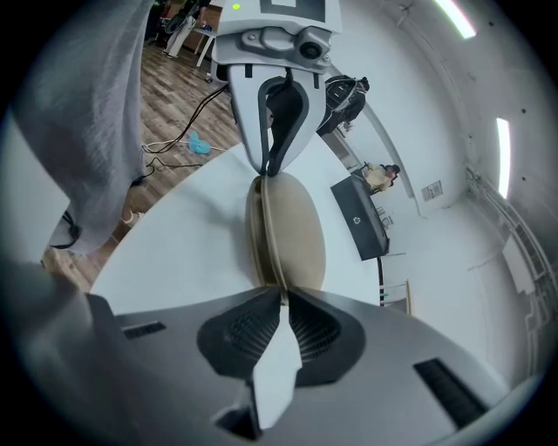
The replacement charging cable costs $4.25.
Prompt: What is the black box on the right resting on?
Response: On the white table

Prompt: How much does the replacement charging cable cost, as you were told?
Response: The replacement charging cable costs $4.25.

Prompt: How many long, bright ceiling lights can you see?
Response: Two

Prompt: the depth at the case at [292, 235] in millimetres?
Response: 132mm

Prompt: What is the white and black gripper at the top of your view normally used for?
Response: It is normally used for grasping and holding objects.

